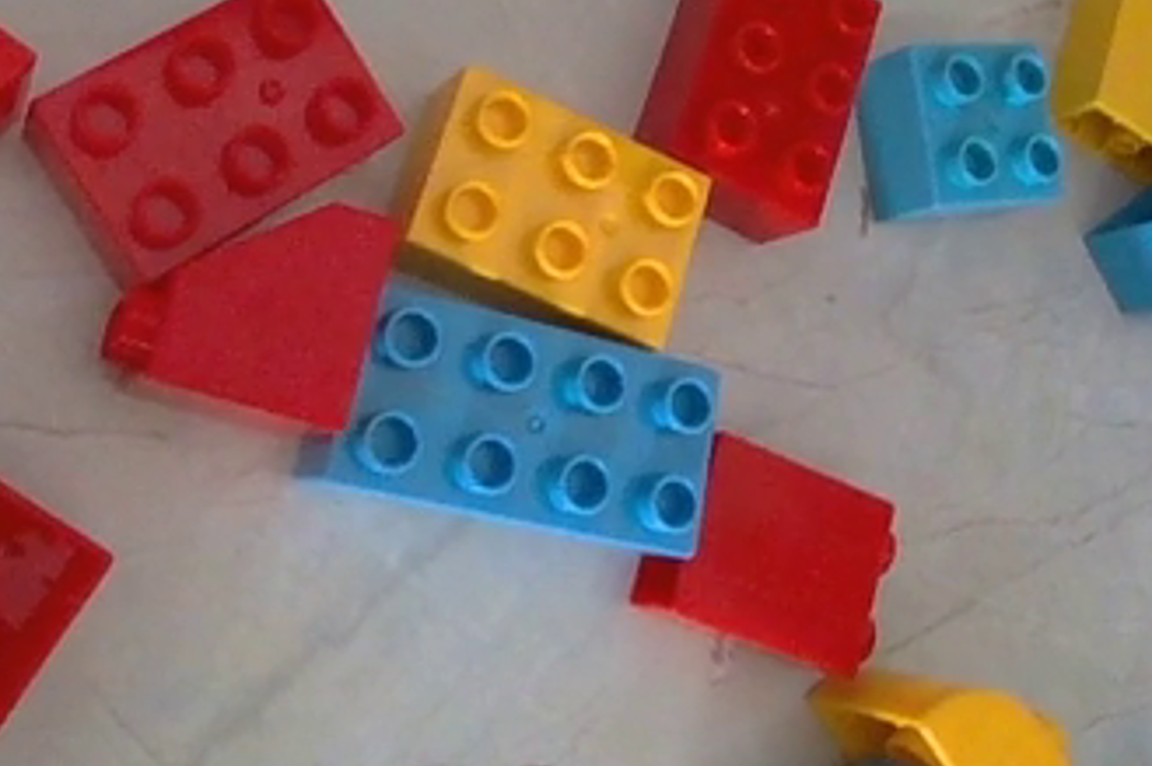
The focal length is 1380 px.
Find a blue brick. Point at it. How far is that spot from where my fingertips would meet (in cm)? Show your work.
Where the fingertips would meet: pixel (502, 744), depth: about 9.3 cm
Blue brick: pixel (491, 414), depth: about 21.4 cm
Ahead = object depth - fingertip depth = 21.4 - 9.3 = 12.1 cm
Right of the fingertips: about -0.1 cm
Down from the fingertips: about -0.6 cm
Distance = sqrt(ahead^2 + right^2 + down^2) = sqrt(12.1^2 + (-0.1)^2 + (-0.6)^2) = 12.1 cm
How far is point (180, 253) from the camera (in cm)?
20.1
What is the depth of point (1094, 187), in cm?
29.4
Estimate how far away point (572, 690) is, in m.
0.231
